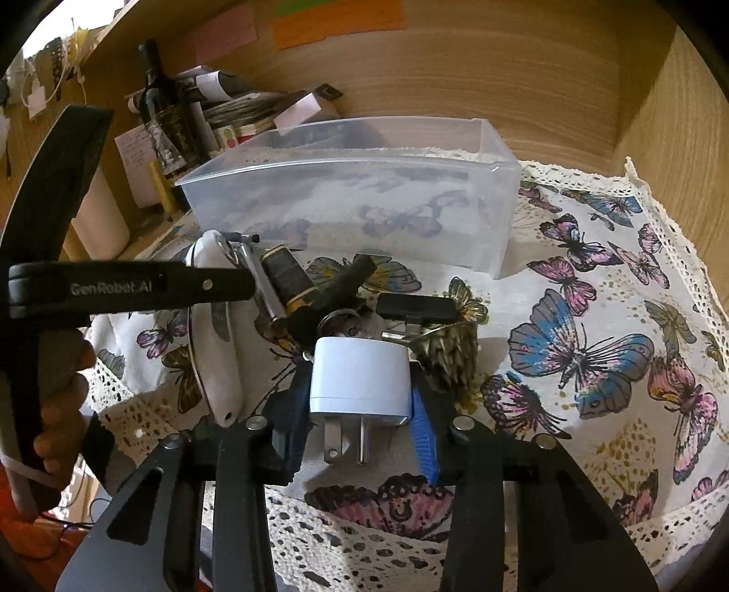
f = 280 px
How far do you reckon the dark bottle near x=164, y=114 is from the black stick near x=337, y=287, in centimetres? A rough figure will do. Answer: I'd say 35 cm.
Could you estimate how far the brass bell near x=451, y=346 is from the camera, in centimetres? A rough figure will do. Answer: Somewhere near 11 cm.
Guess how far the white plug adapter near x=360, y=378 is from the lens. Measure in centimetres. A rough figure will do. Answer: Looks like 9 cm.
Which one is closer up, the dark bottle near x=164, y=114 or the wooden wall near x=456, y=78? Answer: I'd say the dark bottle.
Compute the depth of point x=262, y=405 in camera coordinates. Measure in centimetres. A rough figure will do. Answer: That's 13 cm.
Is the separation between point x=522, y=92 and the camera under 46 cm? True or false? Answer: true
